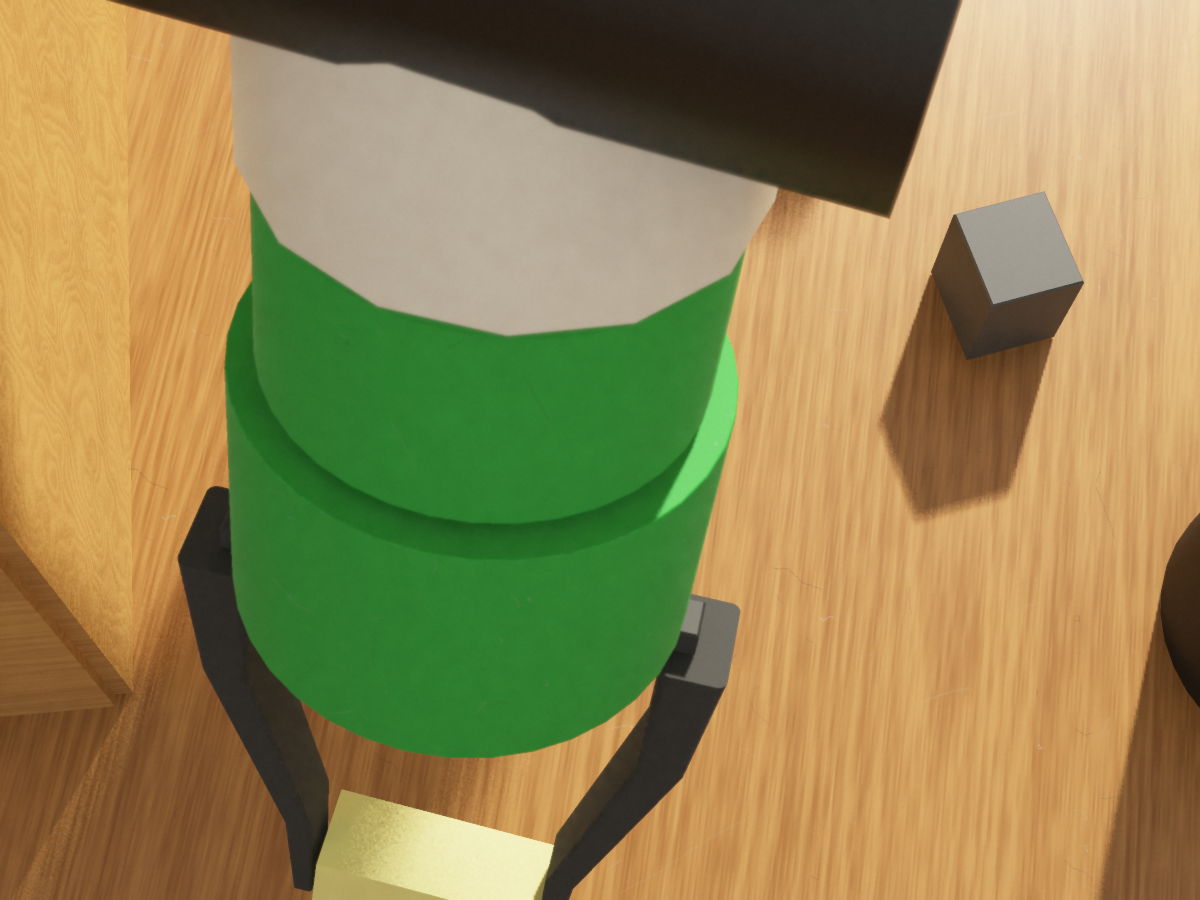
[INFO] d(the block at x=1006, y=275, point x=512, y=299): 13.0 inches
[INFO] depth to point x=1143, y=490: 22.2 inches
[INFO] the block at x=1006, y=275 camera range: 21.6 inches
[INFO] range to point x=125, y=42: 24.1 inches
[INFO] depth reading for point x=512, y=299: 9.6 inches
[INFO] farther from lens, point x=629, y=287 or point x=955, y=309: Point x=955, y=309
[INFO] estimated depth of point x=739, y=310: 22.9 inches
